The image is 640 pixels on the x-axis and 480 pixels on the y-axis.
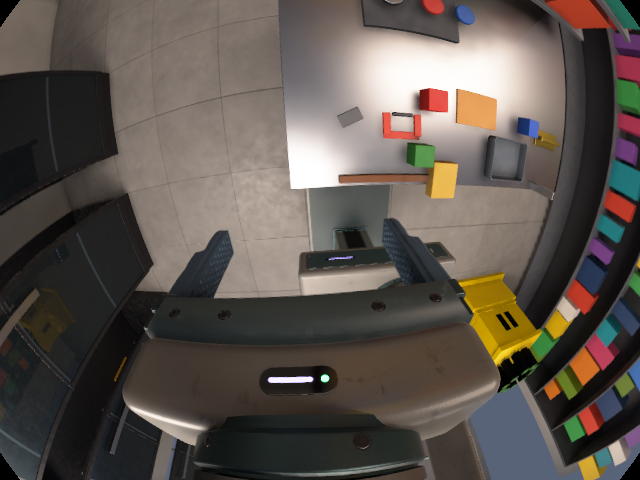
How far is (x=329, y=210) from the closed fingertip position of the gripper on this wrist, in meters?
0.97

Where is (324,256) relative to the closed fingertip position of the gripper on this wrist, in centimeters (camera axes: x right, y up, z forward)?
(1.9, -3.8, 32.7)

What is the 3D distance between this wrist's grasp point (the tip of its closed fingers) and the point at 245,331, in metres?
0.10

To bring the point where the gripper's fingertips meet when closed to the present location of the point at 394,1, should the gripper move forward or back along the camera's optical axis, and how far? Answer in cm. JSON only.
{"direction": "forward", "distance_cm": 11.4}

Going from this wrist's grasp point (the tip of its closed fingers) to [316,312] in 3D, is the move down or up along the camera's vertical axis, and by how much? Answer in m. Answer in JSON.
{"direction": "down", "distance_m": 0.025}

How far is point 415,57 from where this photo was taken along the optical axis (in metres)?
0.38

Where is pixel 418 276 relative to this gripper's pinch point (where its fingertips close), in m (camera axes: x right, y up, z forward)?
(0.058, -0.021, -0.058)

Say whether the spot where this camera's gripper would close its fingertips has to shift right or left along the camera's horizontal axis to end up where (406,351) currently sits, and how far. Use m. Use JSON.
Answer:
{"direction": "right", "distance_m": 0.033}

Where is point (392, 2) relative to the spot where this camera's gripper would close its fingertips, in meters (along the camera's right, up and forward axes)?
(0.160, 0.488, 0.116)

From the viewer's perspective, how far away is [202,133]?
111.0cm

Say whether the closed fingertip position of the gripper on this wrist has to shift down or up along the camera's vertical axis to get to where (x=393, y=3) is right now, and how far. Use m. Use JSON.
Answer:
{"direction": "up", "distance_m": 0.487}

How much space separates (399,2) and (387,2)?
0.03m

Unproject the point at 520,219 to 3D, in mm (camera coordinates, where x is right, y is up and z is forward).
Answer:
(1759, 180, 1490)

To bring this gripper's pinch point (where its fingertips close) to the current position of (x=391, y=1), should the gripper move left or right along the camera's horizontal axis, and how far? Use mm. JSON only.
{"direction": "right", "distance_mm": 158}

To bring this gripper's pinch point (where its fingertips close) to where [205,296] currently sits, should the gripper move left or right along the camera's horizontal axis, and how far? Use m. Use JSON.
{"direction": "left", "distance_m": 0.053}

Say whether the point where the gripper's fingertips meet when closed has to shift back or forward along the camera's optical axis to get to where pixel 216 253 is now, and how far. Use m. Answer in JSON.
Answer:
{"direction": "back", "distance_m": 0.031}

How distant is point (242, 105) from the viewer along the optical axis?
1.06 metres

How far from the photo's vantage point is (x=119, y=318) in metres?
1.63
